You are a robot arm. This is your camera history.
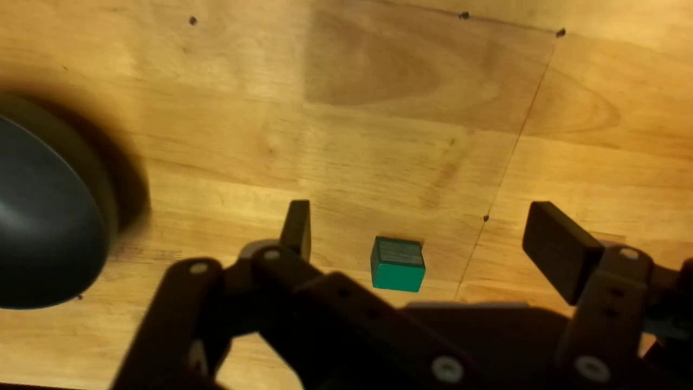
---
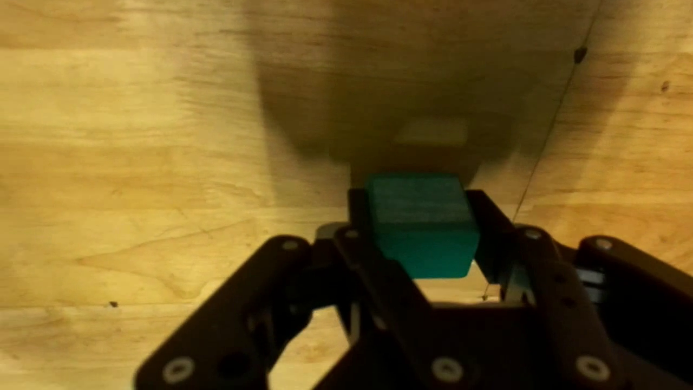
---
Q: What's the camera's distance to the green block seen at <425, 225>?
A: 13.2 centimetres.
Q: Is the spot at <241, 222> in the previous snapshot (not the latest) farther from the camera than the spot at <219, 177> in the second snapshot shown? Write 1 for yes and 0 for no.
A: 1
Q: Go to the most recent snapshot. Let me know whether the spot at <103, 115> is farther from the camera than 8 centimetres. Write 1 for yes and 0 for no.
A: 1
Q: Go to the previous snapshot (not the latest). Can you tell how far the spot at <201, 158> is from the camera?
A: 32.0 centimetres.
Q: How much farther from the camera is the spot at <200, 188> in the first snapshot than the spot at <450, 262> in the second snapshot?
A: 19.5 centimetres.
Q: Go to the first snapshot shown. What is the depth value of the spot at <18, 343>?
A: 41.8 centimetres.
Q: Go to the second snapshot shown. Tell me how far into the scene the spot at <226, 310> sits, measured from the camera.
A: 9.0 centimetres.
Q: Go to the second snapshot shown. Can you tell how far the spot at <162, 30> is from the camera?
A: 12.3 centimetres.
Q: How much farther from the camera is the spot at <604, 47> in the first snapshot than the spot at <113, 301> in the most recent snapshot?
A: 8.0 centimetres.
